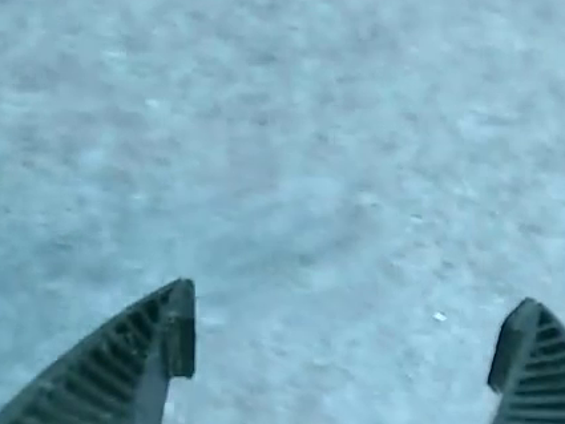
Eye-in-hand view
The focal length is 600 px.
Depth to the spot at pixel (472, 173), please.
approximately 16.8 cm
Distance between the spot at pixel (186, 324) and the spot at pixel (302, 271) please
approximately 5.2 cm
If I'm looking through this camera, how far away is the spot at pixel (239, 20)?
approximately 16.0 cm
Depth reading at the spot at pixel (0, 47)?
approximately 15.1 cm
